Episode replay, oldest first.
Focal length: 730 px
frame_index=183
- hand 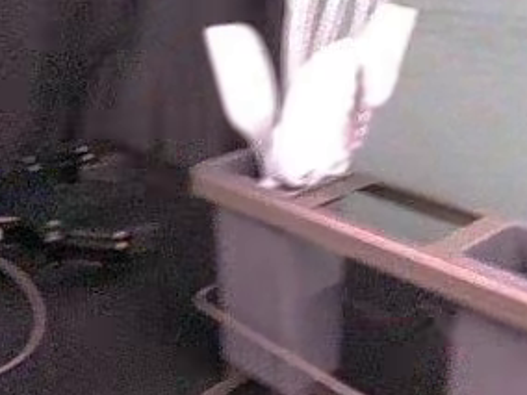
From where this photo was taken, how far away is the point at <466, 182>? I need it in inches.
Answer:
37.2 in
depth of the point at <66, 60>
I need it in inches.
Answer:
36.0 in
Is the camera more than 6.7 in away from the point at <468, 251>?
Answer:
yes
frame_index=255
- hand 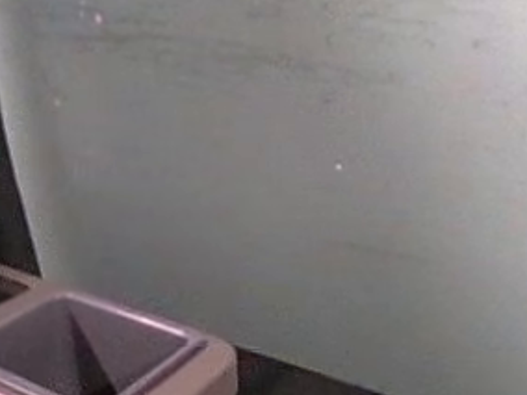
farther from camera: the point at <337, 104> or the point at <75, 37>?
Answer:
the point at <75, 37>
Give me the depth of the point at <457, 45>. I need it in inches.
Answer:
26.3 in
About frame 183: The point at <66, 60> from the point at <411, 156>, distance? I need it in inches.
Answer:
18.5 in
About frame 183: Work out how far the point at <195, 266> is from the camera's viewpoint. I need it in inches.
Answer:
24.4 in
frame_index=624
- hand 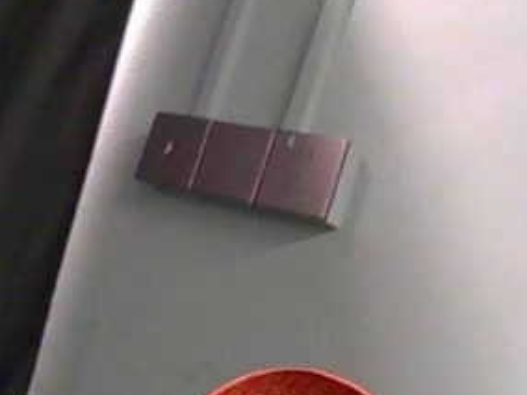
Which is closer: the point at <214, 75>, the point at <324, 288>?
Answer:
the point at <324, 288>
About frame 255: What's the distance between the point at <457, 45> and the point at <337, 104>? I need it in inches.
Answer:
5.4 in
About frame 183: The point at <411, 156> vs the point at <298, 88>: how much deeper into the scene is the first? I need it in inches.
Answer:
26.0 in
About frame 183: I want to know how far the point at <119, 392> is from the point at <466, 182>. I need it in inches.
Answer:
24.0 in
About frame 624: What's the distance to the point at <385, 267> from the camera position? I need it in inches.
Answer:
28.0 in
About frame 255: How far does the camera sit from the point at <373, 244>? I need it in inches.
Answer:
31.1 in
